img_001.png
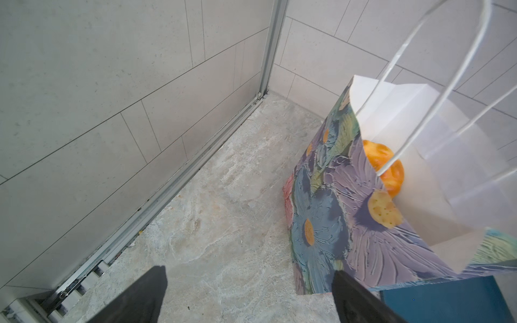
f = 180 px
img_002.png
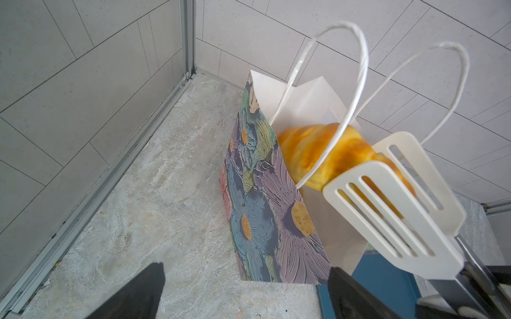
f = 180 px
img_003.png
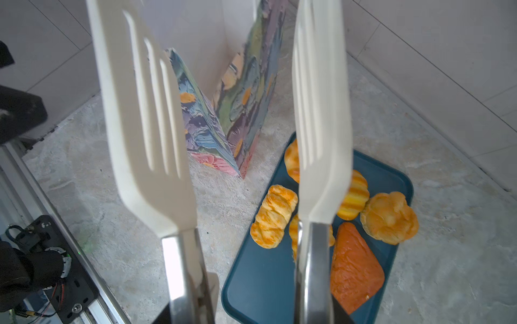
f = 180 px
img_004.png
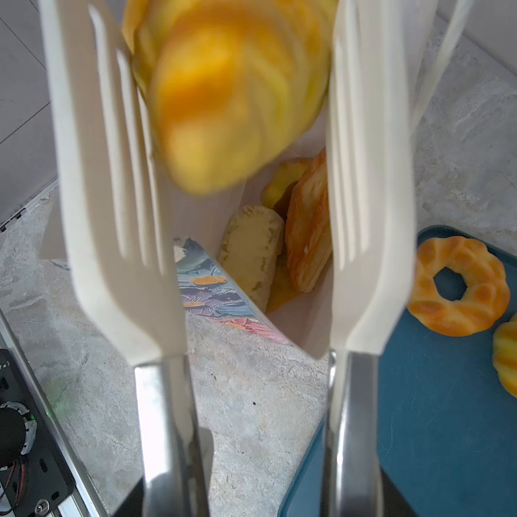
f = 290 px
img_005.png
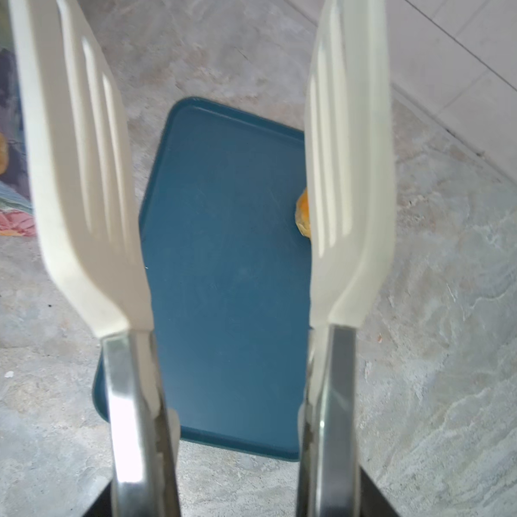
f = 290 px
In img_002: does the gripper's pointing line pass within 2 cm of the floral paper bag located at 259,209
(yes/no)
No.
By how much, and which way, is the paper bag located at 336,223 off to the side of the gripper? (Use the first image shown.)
Something like 10.7 cm right.
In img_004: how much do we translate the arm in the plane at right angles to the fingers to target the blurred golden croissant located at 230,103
Roughly 0.6 cm left and 9.2 cm up.
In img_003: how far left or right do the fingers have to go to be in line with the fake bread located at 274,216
4.9 cm right or so.
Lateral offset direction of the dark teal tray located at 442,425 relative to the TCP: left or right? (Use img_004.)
The answer is right.
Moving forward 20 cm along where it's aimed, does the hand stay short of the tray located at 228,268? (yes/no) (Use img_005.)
Yes.
